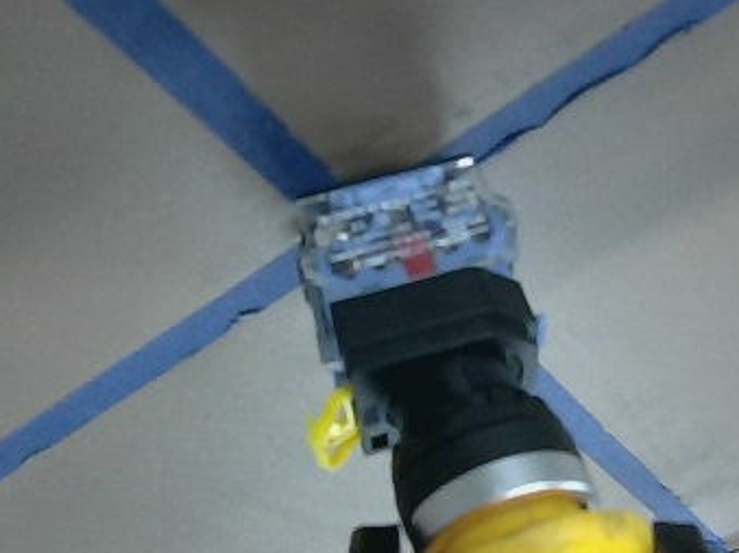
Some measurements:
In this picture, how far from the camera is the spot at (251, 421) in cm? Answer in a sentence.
Its depth is about 24.1 cm.
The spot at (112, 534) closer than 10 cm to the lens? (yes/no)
No.
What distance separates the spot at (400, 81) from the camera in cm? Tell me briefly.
17.8 cm.
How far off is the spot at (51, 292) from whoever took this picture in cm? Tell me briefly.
About 19.5 cm from the camera.
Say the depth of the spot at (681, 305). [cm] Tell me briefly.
25.2 cm or so.
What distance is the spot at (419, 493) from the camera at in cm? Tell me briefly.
Around 13.9 cm.
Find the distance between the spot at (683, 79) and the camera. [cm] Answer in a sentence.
It's about 19.4 cm away.
